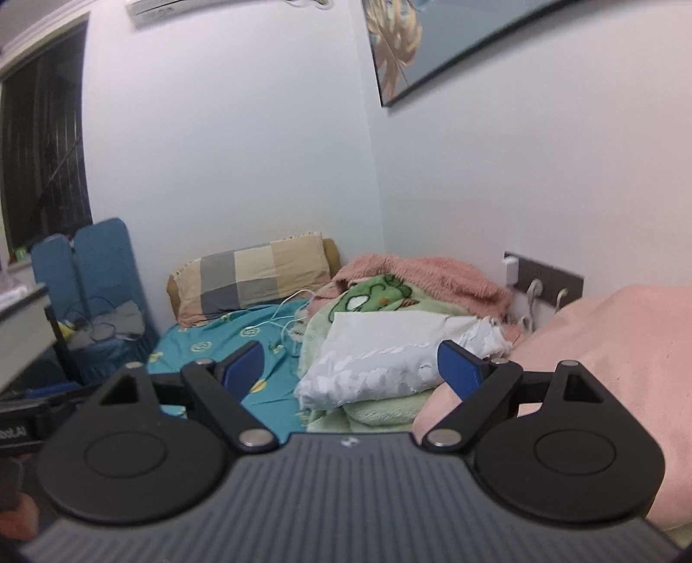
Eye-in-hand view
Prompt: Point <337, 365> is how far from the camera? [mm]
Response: 445 mm

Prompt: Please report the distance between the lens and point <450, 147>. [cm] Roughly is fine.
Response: 90 cm

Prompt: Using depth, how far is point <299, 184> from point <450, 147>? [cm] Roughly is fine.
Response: 83 cm

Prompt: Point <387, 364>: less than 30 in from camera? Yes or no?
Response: yes

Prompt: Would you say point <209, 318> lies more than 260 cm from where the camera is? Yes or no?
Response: no

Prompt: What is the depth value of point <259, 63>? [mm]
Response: 1338 mm

